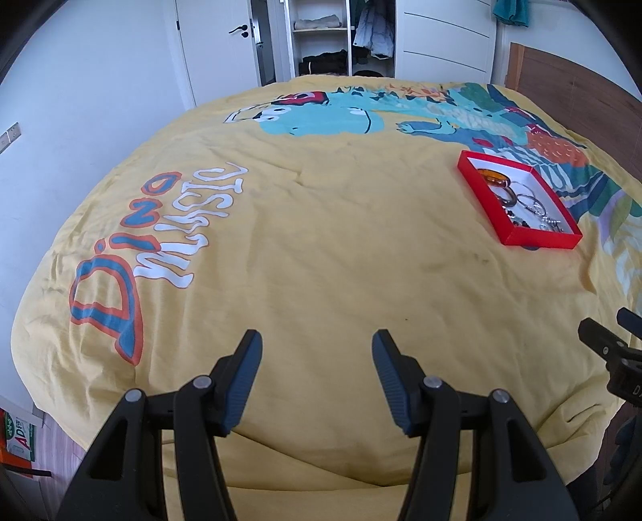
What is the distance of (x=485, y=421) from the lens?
56 mm

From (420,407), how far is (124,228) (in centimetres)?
45.7

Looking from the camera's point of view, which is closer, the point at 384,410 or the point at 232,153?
the point at 384,410

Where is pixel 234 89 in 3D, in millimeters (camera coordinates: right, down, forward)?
(-668, -1464, 1512)

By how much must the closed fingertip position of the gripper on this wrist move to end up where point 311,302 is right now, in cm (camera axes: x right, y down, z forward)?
(-0.6, -0.4, 9.9)

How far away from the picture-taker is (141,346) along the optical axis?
19.7 centimetres

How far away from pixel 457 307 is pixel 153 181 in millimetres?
578

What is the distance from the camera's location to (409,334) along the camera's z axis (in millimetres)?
204

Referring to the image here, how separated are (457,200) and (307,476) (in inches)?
15.39

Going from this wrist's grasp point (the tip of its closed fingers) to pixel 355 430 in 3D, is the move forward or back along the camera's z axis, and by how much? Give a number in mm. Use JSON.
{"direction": "forward", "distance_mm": 23}

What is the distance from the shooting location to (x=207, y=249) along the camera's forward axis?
0.904 feet

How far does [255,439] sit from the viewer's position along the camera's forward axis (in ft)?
0.49

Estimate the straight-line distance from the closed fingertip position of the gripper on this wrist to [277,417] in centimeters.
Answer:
8.8

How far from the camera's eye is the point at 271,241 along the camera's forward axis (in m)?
0.28

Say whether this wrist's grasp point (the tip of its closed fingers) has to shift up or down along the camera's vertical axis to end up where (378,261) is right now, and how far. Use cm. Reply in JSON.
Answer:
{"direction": "up", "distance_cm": 4.4}

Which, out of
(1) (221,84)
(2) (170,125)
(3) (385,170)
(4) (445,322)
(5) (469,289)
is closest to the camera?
(4) (445,322)

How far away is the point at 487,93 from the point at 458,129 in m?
0.62

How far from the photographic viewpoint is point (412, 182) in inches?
14.24

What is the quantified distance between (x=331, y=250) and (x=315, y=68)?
1.68 m

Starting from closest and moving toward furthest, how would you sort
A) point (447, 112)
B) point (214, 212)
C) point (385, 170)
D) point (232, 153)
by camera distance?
point (214, 212)
point (385, 170)
point (232, 153)
point (447, 112)

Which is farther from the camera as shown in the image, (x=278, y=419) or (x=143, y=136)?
(x=143, y=136)

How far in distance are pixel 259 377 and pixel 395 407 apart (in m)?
0.14

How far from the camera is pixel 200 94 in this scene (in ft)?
5.38

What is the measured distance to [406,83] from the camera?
2.992 feet

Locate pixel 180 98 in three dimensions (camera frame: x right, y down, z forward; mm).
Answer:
(-1308, -1644, 1653)

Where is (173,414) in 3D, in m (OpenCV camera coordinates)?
(-0.048, 0.048, 0.062)

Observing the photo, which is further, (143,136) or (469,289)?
(143,136)
